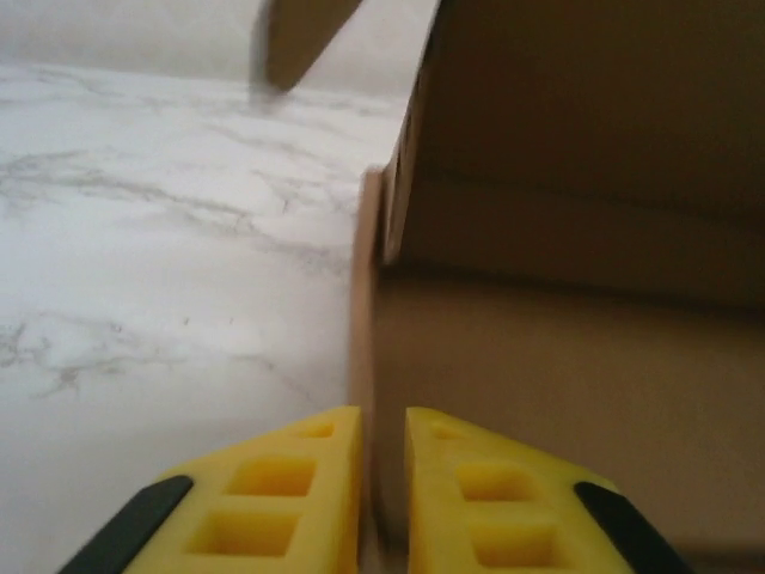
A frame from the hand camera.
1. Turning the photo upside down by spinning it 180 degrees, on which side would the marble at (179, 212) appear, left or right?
Right
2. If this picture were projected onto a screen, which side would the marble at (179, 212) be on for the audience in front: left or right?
Left
